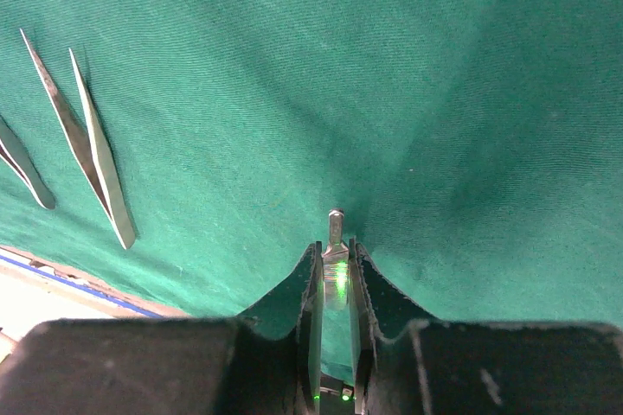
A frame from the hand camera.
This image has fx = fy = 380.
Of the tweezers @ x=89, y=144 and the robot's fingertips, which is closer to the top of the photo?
the tweezers @ x=89, y=144
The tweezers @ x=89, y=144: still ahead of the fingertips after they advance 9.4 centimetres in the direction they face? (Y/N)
N
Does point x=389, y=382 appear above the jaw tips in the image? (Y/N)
N
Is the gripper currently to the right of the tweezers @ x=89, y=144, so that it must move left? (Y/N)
Y
